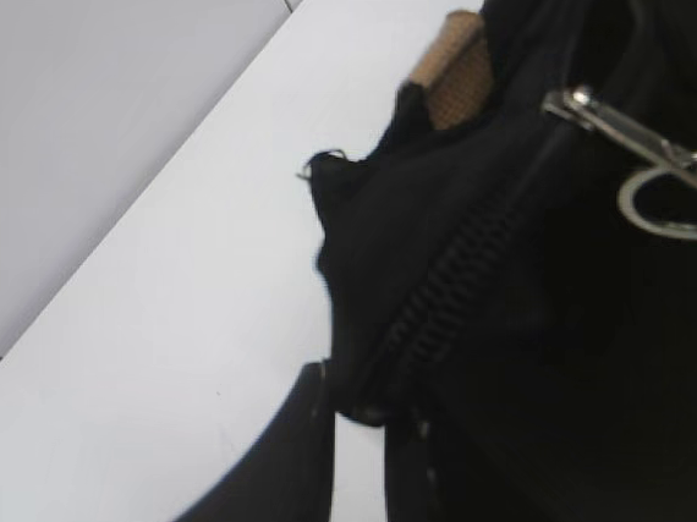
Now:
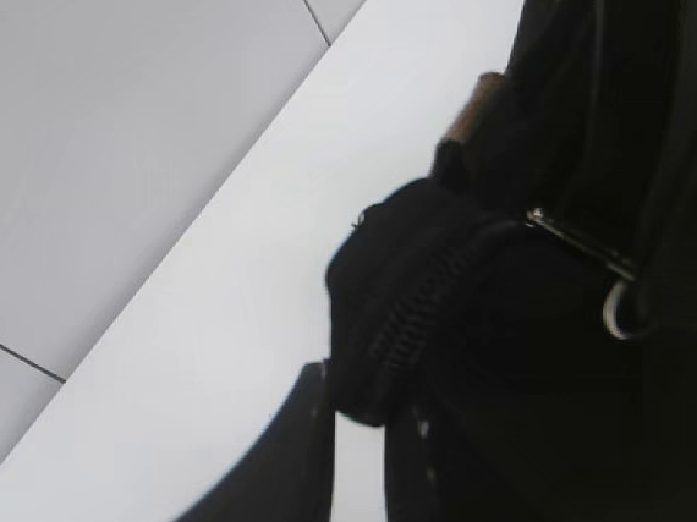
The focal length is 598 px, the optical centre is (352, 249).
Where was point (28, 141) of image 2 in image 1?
out of view
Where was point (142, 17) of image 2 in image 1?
out of view
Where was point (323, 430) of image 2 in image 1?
on the gripper
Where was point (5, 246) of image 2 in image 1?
out of view
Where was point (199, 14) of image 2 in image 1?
out of view
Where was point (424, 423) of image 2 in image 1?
on the gripper
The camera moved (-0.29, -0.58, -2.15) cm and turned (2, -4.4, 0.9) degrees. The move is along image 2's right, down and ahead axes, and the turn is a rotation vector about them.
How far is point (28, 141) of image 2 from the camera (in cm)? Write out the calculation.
In image 1: out of view, so can't triangulate
Depth ≈ 42.3 cm
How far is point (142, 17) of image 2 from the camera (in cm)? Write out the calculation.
In image 1: out of view, so can't triangulate
Depth ≈ 44.8 cm
